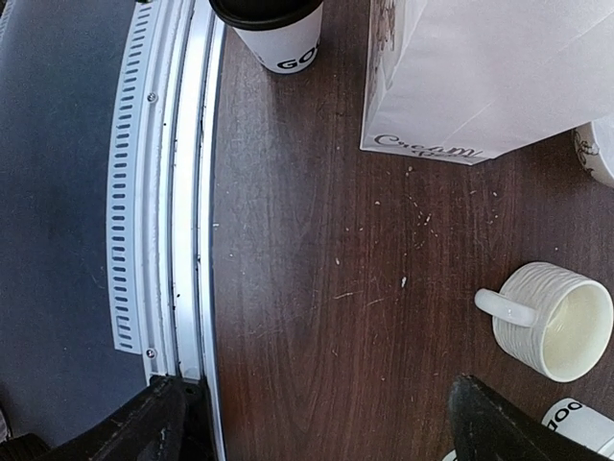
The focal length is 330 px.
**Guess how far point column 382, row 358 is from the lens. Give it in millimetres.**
295mm

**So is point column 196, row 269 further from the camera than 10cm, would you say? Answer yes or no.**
yes

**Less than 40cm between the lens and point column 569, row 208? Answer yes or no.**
yes

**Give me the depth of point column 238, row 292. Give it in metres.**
0.303m

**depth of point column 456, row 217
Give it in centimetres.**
28.6cm

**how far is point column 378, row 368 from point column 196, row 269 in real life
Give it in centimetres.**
20.4cm

